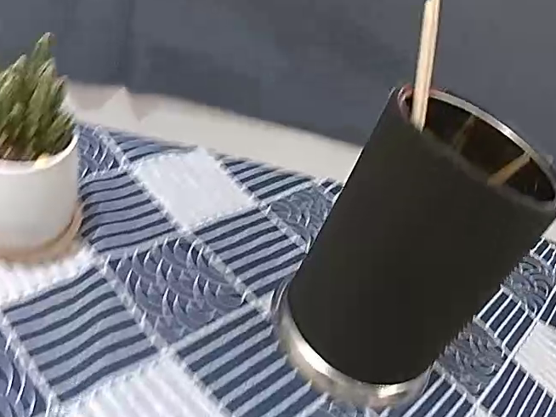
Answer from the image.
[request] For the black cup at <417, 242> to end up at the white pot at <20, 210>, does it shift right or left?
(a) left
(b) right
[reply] (a) left
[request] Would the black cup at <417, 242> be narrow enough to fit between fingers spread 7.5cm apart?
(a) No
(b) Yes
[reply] (a) No
